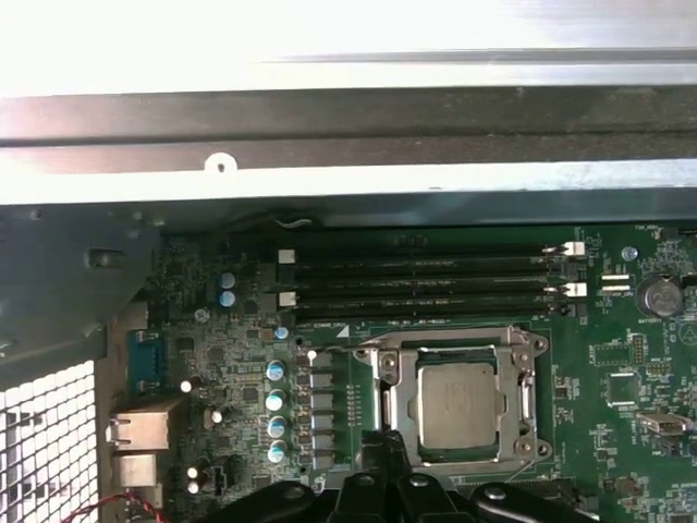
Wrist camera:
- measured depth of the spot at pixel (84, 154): 0.074 metres
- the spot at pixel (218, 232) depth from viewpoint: 0.218 metres
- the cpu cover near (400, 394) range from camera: 0.216 metres
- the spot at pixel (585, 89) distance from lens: 0.076 metres
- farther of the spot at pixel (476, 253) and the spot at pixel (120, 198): The spot at pixel (476, 253)
